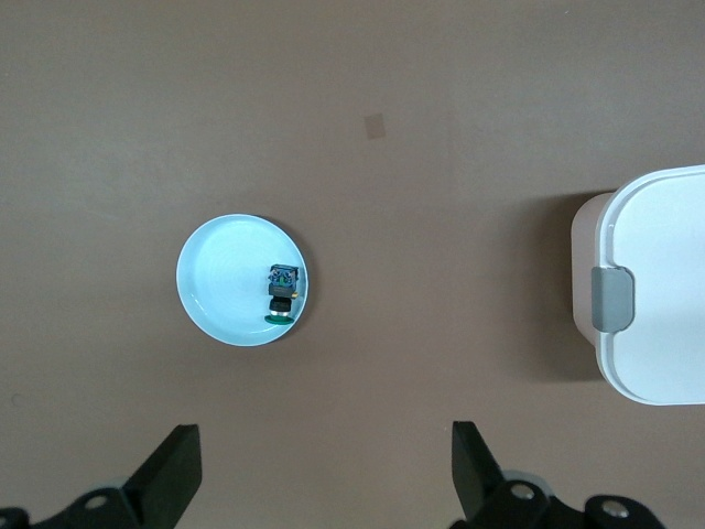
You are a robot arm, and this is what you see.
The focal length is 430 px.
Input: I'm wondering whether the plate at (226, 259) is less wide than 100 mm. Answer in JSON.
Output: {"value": false}
